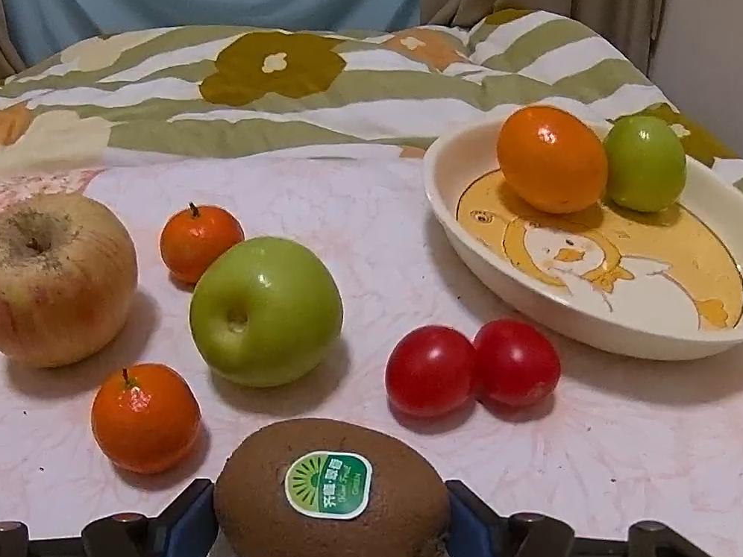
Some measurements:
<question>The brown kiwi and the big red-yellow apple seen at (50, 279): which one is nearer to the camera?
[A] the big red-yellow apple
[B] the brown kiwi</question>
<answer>[B]</answer>
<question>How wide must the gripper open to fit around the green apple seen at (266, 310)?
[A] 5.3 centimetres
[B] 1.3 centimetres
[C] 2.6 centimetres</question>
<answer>[A]</answer>
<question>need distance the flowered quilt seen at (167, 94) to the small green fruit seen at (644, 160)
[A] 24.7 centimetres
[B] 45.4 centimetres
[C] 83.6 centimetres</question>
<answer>[C]</answer>
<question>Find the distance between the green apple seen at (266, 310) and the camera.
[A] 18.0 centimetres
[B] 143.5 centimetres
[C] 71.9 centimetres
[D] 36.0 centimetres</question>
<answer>[A]</answer>
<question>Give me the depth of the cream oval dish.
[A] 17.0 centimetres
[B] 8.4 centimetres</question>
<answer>[A]</answer>
